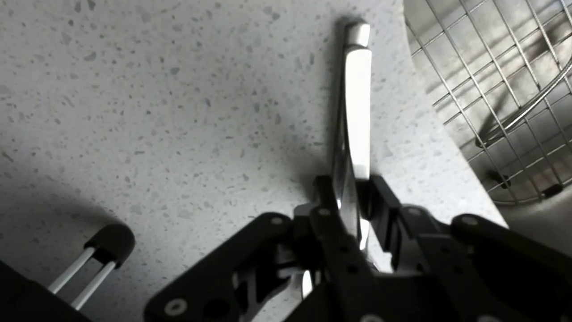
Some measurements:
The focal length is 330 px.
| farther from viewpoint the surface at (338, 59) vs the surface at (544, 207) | surface at (544, 207) |
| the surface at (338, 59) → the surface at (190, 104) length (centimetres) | 7.2 |
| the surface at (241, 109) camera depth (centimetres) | 15.6 |
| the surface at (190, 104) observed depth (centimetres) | 15.5 |
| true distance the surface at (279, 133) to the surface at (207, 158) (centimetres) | 3.9 |
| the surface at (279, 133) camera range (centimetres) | 16.0 |
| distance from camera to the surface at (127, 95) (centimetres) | 15.4 |
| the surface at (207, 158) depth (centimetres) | 16.5 |
